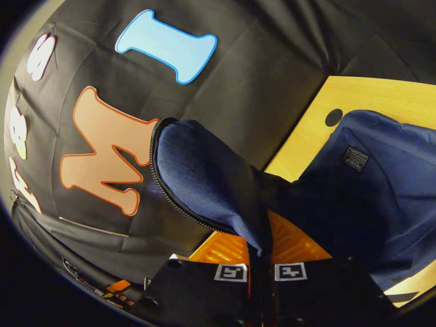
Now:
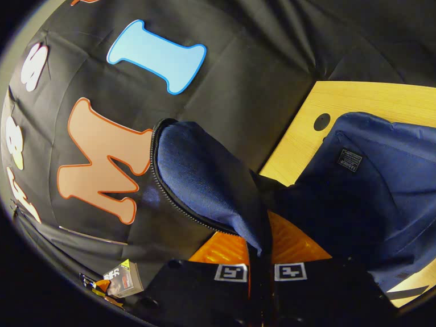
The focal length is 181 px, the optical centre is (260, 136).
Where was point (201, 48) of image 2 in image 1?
[212, 38]
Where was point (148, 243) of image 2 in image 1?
[150, 236]
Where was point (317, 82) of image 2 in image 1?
[330, 77]
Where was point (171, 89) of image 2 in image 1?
[179, 79]
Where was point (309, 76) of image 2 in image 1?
[321, 70]
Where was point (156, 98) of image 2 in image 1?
[164, 88]
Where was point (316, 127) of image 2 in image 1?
[328, 122]
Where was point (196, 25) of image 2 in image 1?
[207, 16]
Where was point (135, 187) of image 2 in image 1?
[139, 178]
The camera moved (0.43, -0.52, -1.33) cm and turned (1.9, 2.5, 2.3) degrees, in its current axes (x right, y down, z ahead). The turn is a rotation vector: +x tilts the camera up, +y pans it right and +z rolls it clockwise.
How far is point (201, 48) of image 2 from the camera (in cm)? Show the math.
In image 1: (212, 38)
Lens distortion: too large to triangulate
Depth by eye: about 48.3 cm
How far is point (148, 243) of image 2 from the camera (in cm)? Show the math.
In image 1: (150, 236)
Lens distortion: too large to triangulate
Depth by eye: about 49.7 cm
